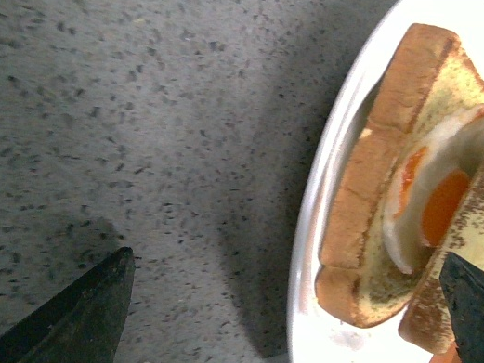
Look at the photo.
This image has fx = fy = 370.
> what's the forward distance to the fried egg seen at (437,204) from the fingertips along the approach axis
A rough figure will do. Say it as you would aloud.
Fifty-three millimetres.
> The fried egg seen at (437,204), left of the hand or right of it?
Right.
